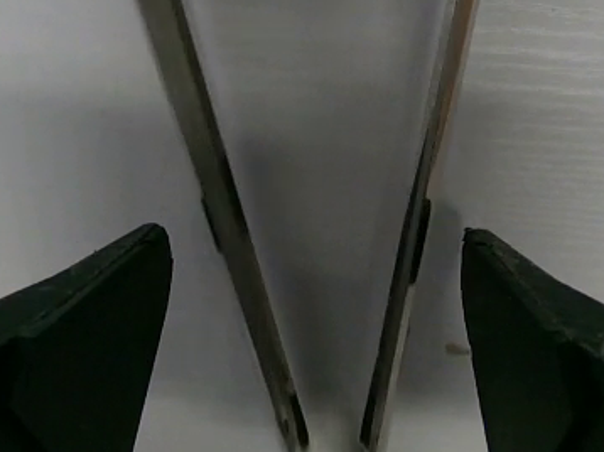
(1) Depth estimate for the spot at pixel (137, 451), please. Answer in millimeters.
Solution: 210 mm
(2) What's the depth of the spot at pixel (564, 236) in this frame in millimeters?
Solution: 160 mm
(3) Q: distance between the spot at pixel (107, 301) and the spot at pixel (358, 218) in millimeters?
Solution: 70 mm
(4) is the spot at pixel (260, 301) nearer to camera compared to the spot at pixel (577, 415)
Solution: no
